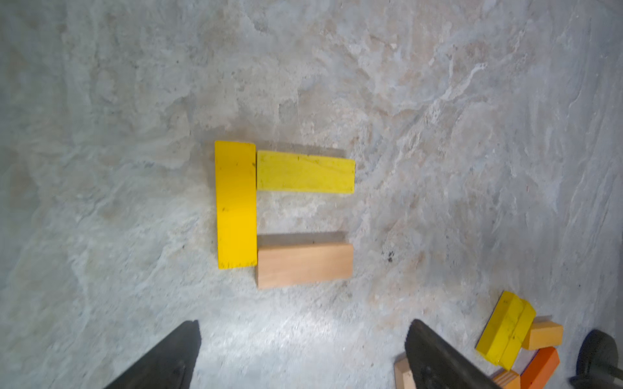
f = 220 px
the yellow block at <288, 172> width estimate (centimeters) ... 3
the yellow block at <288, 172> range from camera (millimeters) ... 175
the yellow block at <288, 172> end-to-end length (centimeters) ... 9
